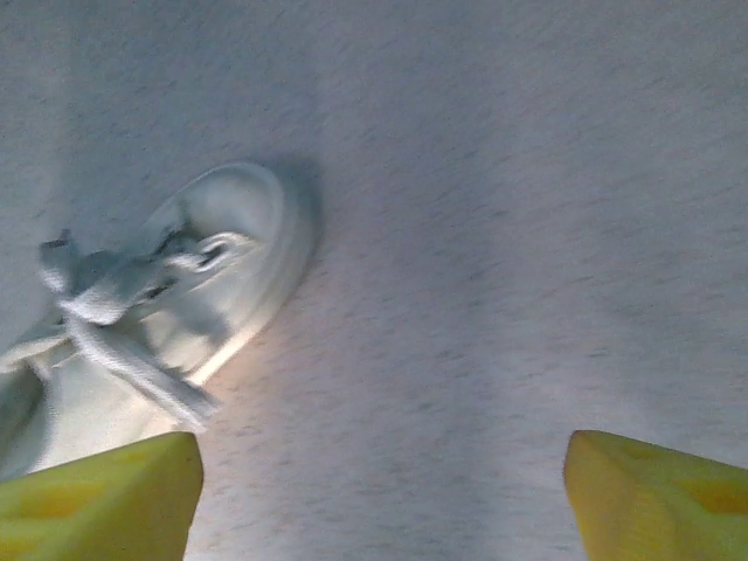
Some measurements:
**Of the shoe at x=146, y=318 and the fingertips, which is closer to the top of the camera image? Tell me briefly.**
The shoe at x=146, y=318 is closer to the top edge than the fingertips.

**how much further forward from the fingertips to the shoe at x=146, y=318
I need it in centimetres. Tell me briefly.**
About 12.8 cm.

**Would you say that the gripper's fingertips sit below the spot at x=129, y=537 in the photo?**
No.

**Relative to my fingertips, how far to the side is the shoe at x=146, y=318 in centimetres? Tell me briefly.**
11.7 cm to the left, roughly.

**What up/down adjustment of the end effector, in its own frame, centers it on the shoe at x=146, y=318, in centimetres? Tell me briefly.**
You'd move 4.3 cm down.

